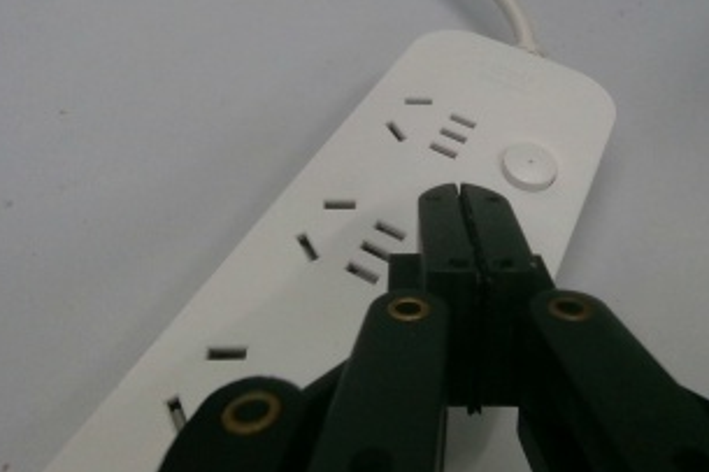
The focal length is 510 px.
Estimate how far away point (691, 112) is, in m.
0.19
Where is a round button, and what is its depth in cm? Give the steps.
Pixel: (528, 159)
Endpoints: (503, 167), (556, 167)
Apparent size = 556 − 503 = 53 px
True size ≈ 1.4 cm
Depth = focal length × true size ÷ apparent size = 510 × 1.4 ÷ 53 = 13.5 cm
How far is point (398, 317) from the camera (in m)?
0.07
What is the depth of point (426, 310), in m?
0.07
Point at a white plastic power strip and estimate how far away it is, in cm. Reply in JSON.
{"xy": [477, 115], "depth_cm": 14.2}
